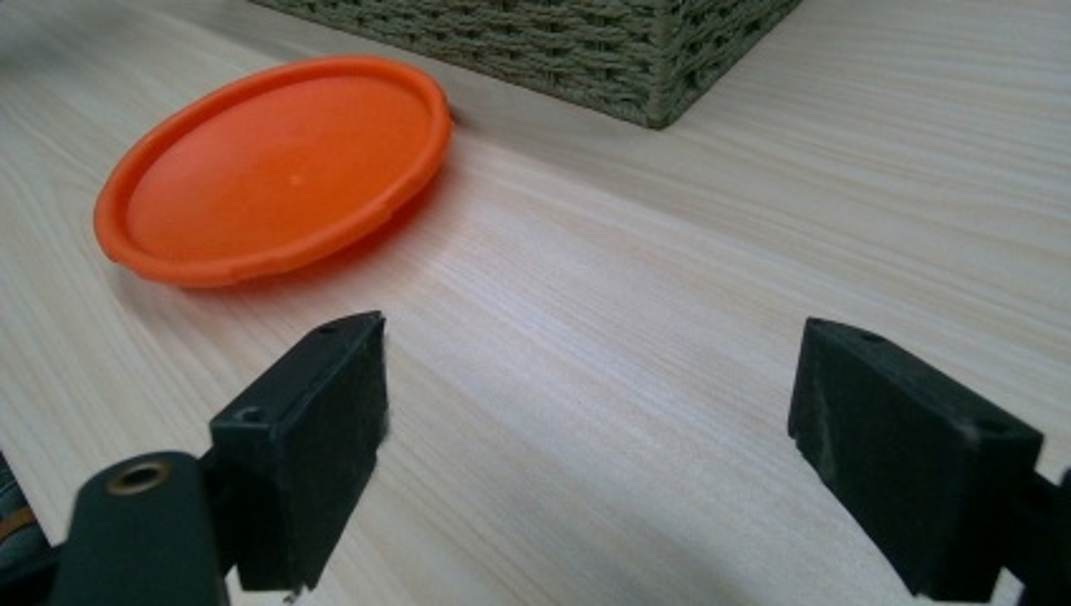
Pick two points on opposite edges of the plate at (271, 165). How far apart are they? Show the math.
True size ≈ 14.6 cm
Opposite edges: (102, 246), (446, 99)
Size in pixels = √((446 − 102)² + (246 − 99)²) = 374 px
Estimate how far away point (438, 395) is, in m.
0.170
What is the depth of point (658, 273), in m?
0.188
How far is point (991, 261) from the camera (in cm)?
17.2
